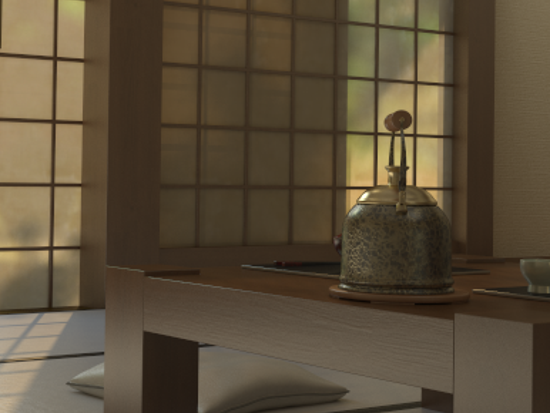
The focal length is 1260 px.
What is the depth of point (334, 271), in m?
2.54
